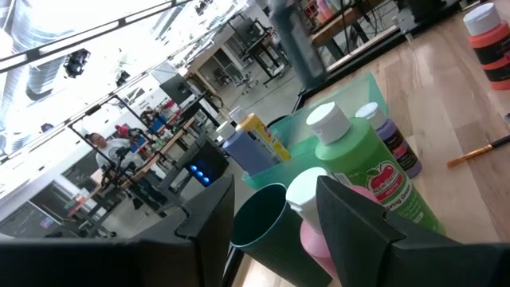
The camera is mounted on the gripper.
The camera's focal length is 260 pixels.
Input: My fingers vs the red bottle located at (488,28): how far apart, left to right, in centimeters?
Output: 24.2cm to the right, roughly.
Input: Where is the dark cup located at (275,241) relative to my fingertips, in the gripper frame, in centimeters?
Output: It's 0.6cm to the right, 10.6cm down and 9.4cm forward.
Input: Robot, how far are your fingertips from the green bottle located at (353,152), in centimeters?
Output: Approximately 9.8cm.
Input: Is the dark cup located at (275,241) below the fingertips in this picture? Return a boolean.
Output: True.
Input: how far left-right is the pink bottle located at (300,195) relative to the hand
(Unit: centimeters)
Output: 1.2cm to the right, roughly.
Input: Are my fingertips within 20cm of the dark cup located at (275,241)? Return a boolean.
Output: true
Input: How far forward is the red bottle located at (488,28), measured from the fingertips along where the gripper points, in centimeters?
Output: 21.2cm from the fingertips.
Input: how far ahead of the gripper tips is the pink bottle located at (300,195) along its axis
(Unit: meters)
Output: Around 0.018m forward.
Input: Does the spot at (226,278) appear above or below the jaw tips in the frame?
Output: In the frame, the spot at (226,278) is below the jaw tips.
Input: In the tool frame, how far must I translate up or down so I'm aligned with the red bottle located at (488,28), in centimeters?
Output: The gripper should go 8.1cm up.
